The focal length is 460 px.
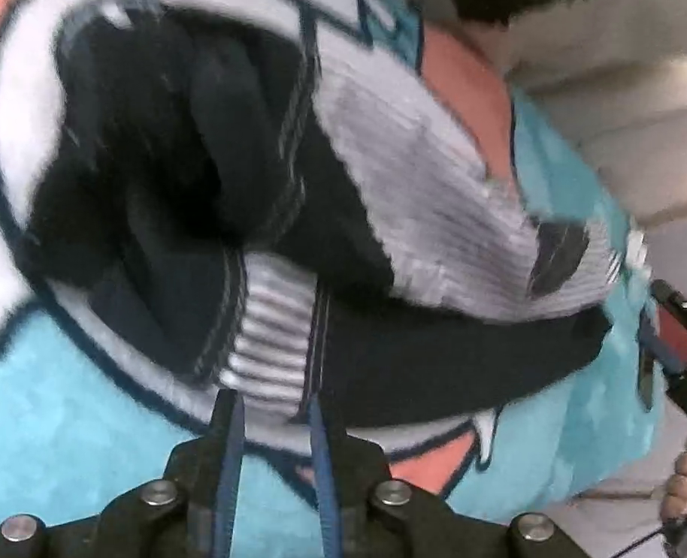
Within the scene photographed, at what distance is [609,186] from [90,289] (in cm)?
72.9

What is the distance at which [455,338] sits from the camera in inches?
9.79

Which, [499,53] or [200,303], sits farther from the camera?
[499,53]

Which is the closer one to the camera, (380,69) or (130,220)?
(130,220)

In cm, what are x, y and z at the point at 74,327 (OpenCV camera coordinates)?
(-8.9, 1.6, 13.5)

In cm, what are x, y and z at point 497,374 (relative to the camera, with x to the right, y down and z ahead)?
(9.5, 5.7, 26.7)

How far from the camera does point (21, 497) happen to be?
0.355 feet

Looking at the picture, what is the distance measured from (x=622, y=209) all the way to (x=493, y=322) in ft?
1.855

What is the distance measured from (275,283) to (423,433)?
0.123 m

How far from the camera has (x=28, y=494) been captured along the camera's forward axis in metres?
0.110

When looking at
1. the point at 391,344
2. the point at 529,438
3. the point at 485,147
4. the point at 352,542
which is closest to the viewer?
the point at 352,542

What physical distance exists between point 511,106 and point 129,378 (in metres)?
0.410

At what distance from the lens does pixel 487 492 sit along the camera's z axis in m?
0.255

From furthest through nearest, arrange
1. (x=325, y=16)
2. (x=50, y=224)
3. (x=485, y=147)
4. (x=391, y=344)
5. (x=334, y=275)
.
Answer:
(x=485, y=147)
(x=325, y=16)
(x=391, y=344)
(x=334, y=275)
(x=50, y=224)

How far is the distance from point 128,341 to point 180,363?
0.020m

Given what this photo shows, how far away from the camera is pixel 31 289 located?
12.7 cm

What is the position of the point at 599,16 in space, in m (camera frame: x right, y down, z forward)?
(0.206, -0.199, 0.276)

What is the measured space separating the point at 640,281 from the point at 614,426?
0.970 ft

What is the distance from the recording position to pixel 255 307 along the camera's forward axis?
0.493 ft

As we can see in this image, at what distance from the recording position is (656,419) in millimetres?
631

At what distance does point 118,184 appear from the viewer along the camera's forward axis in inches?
5.06

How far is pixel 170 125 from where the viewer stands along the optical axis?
0.426ft

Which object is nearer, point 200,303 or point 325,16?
point 200,303
